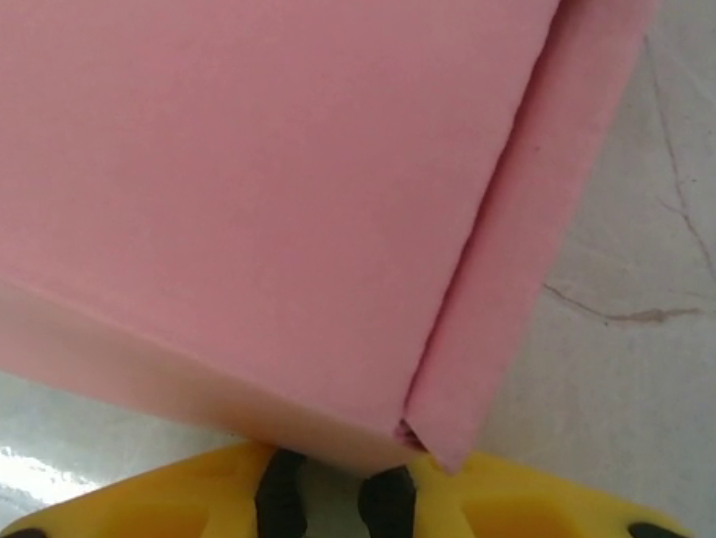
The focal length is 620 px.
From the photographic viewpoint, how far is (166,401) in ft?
0.26

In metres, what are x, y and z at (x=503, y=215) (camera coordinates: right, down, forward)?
(0.014, -0.005, 0.062)

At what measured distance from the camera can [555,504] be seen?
0.07m

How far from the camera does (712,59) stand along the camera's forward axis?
0.299ft

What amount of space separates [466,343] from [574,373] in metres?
0.04

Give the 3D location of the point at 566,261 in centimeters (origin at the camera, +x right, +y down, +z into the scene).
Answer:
(3.1, -0.1, 9.3)

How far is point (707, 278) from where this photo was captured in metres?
0.09

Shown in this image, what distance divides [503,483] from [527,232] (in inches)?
1.18

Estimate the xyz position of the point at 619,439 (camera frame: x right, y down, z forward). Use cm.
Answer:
(3.8, 2.5, 9.3)

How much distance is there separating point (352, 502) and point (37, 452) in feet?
0.17

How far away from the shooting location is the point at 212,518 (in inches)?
2.58

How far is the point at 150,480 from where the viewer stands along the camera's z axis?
2.87 inches

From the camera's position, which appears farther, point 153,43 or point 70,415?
point 70,415

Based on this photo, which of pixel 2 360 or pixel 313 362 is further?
pixel 2 360

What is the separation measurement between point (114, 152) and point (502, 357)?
0.136 ft

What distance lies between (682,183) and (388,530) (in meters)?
0.06

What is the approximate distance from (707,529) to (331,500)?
0.176 ft

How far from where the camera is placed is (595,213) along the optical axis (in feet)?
0.30

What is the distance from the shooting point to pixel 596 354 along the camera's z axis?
3.67 inches

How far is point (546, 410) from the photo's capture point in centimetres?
9.4
